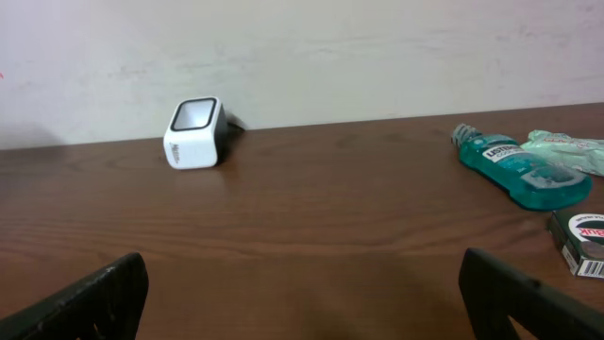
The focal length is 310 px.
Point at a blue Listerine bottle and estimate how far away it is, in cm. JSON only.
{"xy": [545, 187], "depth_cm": 32.5}
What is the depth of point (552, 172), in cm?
33.9
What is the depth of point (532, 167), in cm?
35.1
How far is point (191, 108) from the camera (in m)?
0.533
